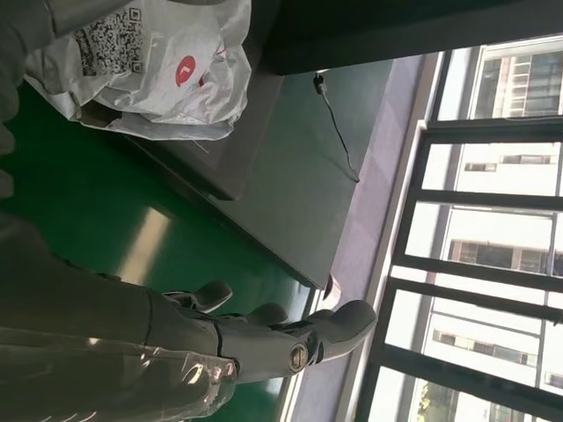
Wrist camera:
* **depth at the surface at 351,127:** 67.8 centimetres
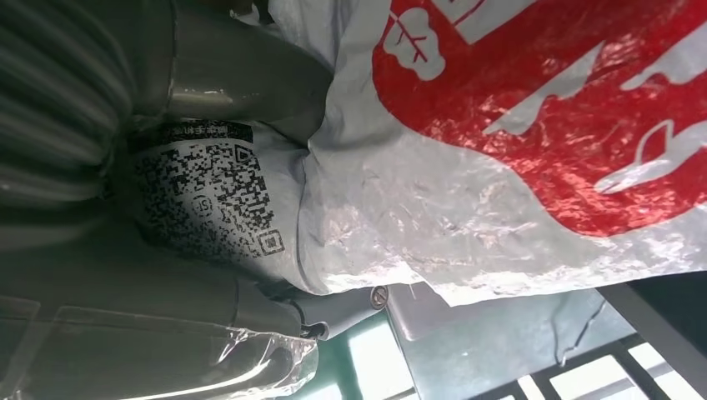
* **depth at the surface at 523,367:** 51.1 centimetres
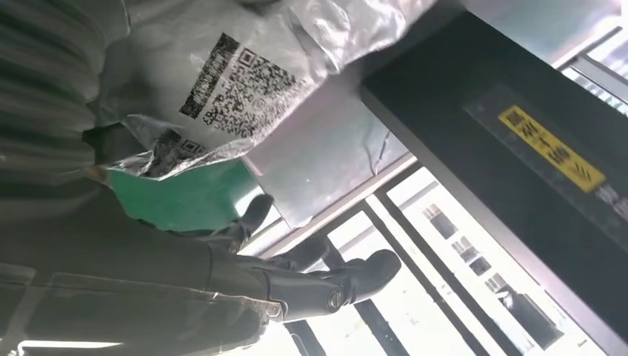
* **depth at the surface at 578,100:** 29.4 centimetres
